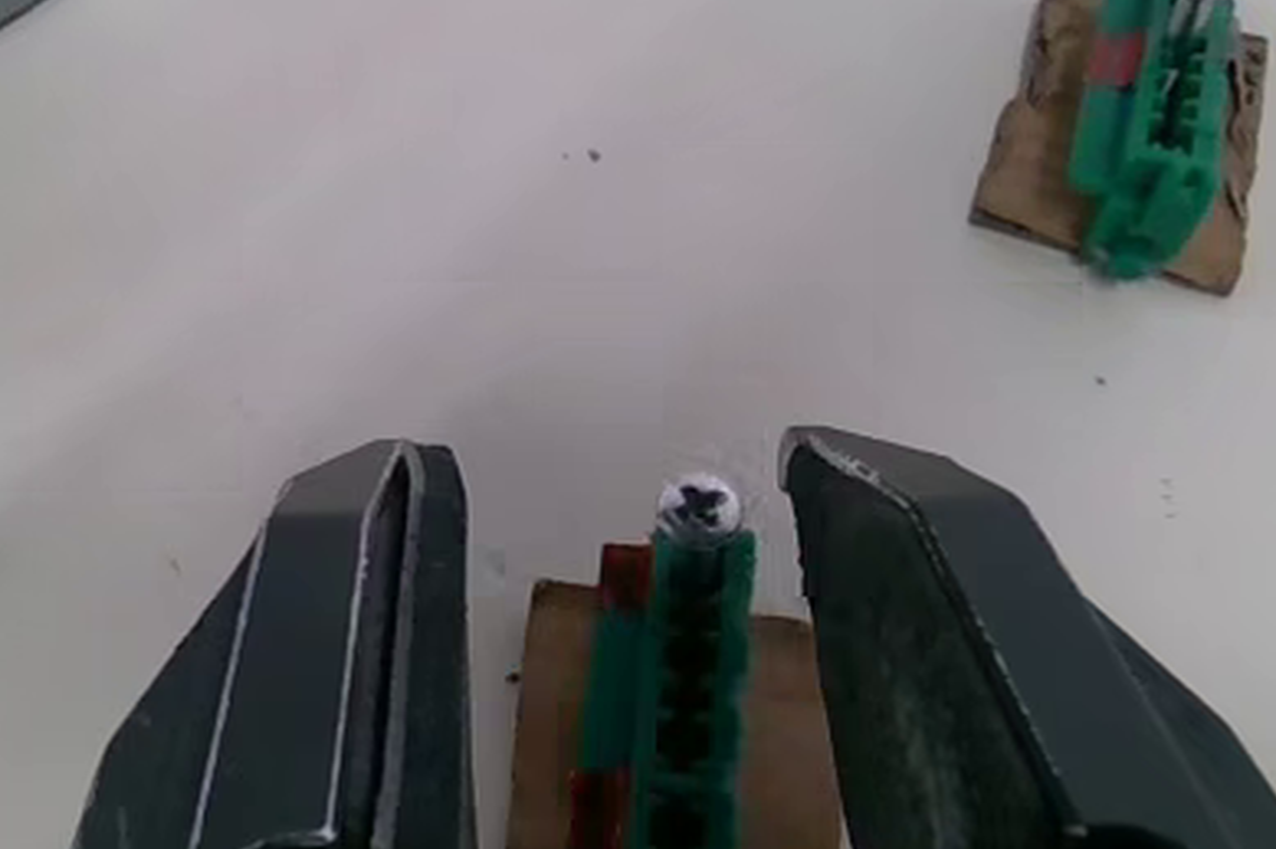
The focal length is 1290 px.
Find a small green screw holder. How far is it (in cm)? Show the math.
Pixel: (667, 801)
Edges: (566, 806), (736, 814)
Size in the image = √((736 − 566)² + (814 − 806)²) = 170 px
Real size ≈ 1.3 cm
Distance = focal length × real size ÷ size in the image = 1290 × 1.3 ÷ 170 = 9.9 cm
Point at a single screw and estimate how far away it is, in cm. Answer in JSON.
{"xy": [700, 506], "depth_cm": 9.8}
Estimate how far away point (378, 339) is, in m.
0.129
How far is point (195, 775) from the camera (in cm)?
6.3
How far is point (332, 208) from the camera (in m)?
0.139
